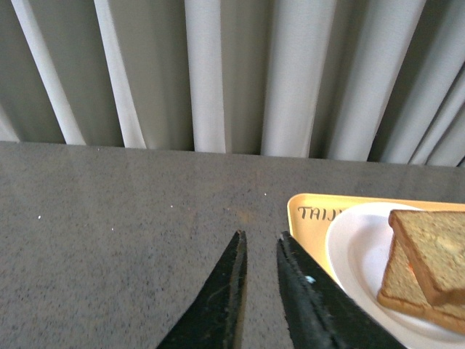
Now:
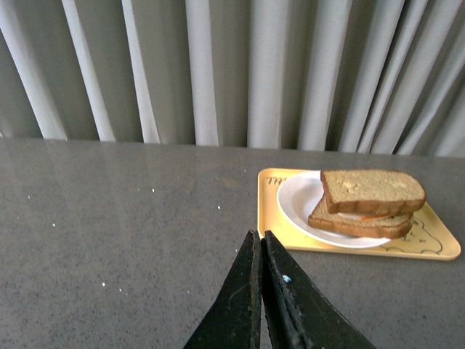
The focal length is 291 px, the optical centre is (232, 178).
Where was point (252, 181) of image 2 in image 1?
[278, 213]
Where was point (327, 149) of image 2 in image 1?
[370, 158]
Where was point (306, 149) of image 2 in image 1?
[343, 159]
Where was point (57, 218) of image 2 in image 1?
out of view
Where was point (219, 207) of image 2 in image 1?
hidden
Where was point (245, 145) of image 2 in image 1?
[259, 152]
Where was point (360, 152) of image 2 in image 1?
[414, 163]
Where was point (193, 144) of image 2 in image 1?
[191, 150]
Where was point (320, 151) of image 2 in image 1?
[362, 162]
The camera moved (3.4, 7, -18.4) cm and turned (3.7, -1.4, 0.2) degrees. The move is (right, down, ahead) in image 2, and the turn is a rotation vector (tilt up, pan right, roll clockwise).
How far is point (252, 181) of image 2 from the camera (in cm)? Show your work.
In image 1: (278, 213)
Lens distortion: small
Without the rotation = (278, 213) rotated by (-3.7, 1.4, -0.2) degrees = (286, 232)
Shift in y = 232 - 181 = 51 px
Pixels from centre = 232 - 178 = 54 px
Depth = (focal length * move down - pixels from centre * move ahead) / shift = (291 * 7 - 54 * (-18.4)) / 51 = (2037 - (-993.6)) / 51 = 3030.6 / 51 = 59.4 cm
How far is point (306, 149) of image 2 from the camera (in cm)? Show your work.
In image 1: (343, 159)
Lens distortion: small
Without the rotation = (343, 159) rotated by (-3.7, 1.4, -0.2) degrees = (351, 177)
Shift in x = 351 - 306 = 45 px
Pixels from centre = 351 - 232 = 119 px
Depth = (focal length * move right - pixels from centre * move ahead) / shift = (291 * 3.4 - 119 * (-18.4)) / 45 = (989.4 - (-2189.6)) / 45 = 3179 / 45 = 70.6 cm
